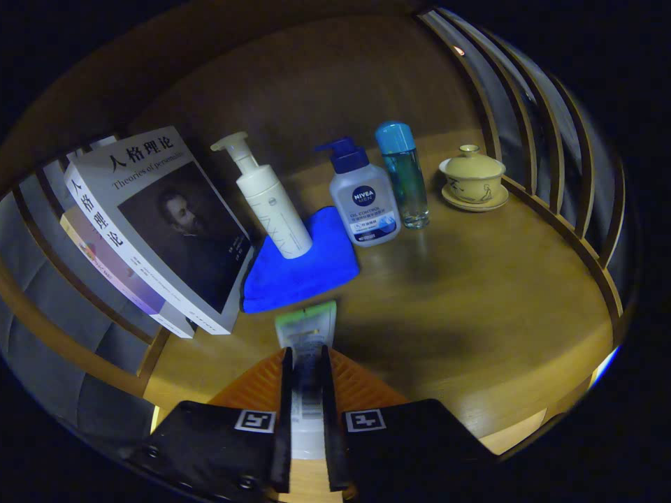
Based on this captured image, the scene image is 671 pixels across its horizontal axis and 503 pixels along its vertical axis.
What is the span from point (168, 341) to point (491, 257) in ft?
1.35

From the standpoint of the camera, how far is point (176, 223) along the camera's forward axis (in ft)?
0.63

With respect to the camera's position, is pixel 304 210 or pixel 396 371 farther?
pixel 304 210

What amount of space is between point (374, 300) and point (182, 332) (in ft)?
0.77

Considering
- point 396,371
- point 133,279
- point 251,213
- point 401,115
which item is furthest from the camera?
point 251,213

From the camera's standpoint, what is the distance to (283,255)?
26.5 cm

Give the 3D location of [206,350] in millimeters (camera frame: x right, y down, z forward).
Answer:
(-144, 130, 208)

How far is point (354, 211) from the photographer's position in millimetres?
223

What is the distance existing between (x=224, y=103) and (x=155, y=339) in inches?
15.52

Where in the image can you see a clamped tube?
[307, 332]

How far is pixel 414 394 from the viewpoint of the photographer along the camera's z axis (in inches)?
4.71

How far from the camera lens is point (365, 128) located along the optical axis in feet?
0.86

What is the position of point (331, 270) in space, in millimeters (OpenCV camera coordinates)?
(-4, 21, 219)

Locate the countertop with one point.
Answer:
[471, 307]

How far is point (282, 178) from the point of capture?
0.31 metres

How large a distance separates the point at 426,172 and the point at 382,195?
0.460ft

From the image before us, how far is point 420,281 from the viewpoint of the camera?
198mm

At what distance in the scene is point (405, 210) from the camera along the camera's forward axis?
0.24 meters

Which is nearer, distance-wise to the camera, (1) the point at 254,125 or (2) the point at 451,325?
(2) the point at 451,325
